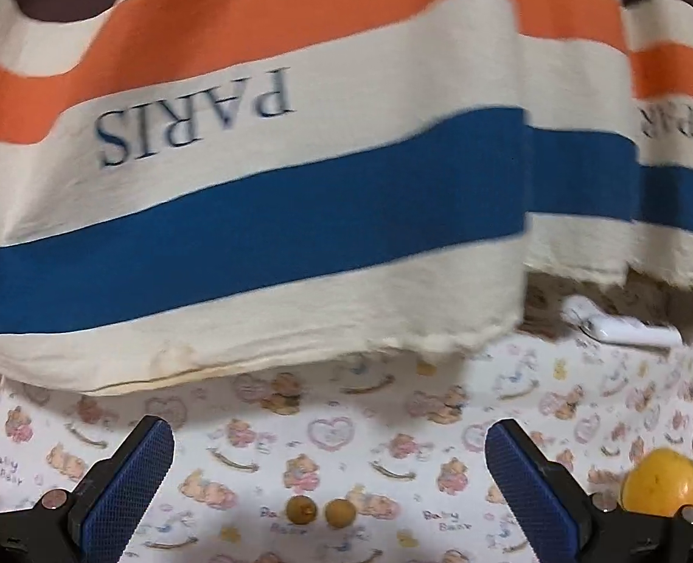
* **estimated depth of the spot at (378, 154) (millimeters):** 192
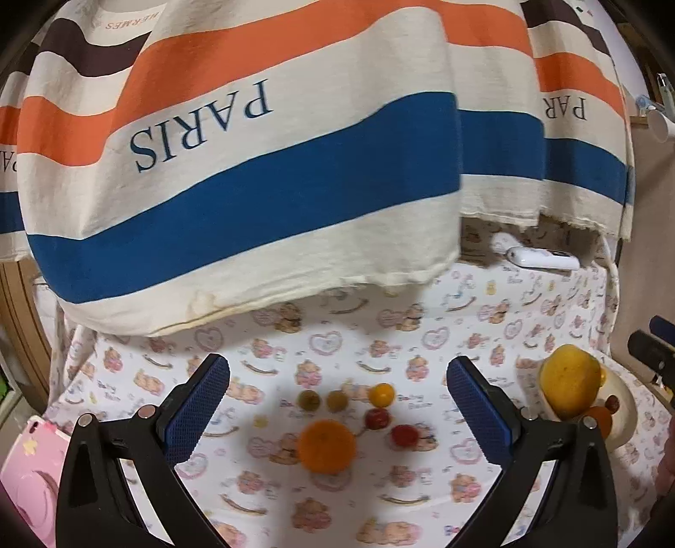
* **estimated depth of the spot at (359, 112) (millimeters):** 144
